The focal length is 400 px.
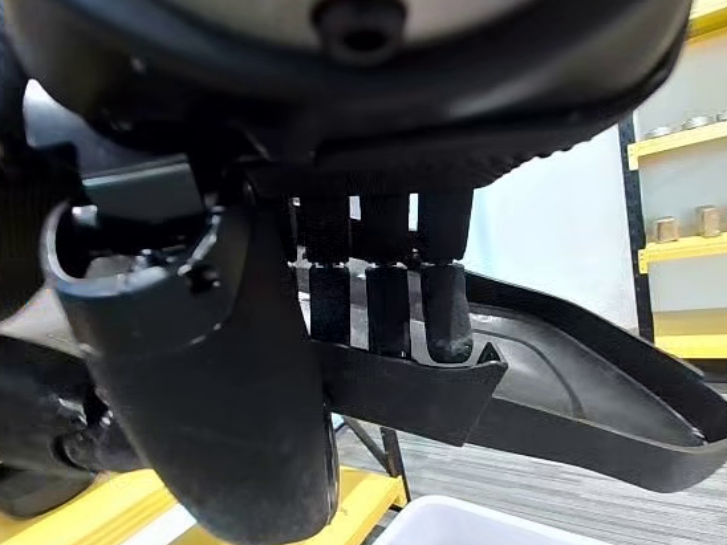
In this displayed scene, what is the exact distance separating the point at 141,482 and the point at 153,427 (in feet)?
2.332

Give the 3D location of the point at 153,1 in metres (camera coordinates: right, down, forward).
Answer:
(-0.021, -0.027, 0.041)

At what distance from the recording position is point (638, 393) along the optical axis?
205mm

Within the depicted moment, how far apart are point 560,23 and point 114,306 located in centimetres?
6.5

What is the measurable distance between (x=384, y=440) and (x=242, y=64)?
115.6 cm

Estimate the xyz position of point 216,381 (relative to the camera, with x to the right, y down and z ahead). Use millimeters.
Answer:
(-25, 18, 65)

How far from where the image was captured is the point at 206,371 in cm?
6.3

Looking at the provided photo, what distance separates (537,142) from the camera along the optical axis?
0.201 ft

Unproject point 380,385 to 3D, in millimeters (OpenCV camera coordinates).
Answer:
(4, 28, 100)

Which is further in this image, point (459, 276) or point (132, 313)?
point (459, 276)

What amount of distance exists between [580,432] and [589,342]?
0.406 ft

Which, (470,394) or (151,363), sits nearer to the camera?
(151,363)

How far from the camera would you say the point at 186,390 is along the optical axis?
0.063 m

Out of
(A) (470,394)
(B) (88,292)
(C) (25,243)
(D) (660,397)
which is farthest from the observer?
(D) (660,397)

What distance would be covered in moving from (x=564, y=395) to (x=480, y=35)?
172 mm

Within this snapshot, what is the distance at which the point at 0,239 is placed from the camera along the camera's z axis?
123 mm

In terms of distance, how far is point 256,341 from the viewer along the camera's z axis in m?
0.067

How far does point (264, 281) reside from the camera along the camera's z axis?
67 millimetres

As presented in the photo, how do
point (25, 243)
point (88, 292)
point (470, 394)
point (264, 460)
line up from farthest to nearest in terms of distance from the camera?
point (25, 243)
point (470, 394)
point (264, 460)
point (88, 292)

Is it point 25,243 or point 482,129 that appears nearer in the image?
point 482,129

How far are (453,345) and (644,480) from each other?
0.400 ft

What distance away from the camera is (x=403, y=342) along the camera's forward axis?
0.103 m

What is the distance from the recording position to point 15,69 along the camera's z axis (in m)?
0.096
